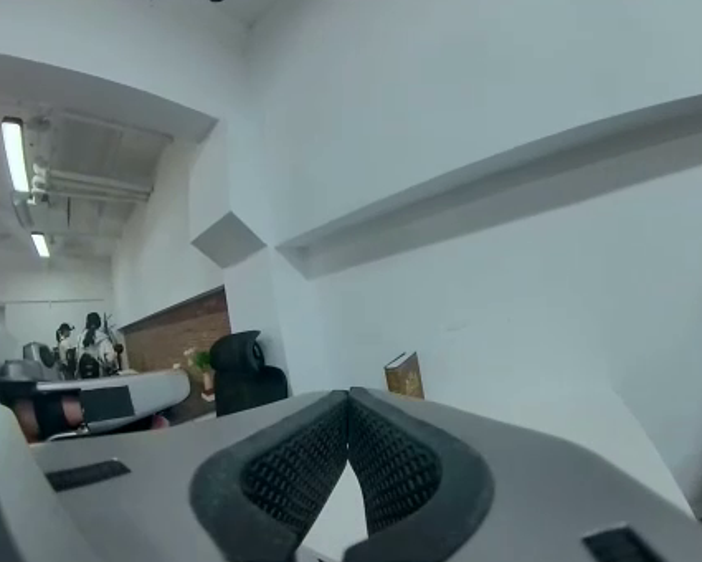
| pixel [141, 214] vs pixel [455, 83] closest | pixel [455, 83] |
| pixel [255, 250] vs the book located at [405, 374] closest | the book located at [405, 374] |
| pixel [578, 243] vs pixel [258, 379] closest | pixel [578, 243] |
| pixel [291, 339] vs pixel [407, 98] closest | pixel [407, 98] |
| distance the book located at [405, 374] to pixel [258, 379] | 525 mm |
